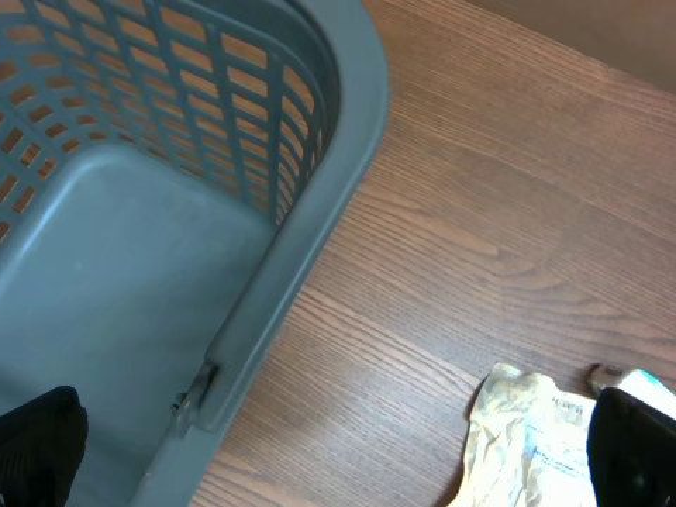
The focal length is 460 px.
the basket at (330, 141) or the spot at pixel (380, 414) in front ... the basket at (330, 141)
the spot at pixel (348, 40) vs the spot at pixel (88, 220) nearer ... the spot at pixel (348, 40)
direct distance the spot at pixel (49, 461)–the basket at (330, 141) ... 4.7 in
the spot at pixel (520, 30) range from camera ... 20.4 in
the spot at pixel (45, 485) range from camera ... 3.1 in
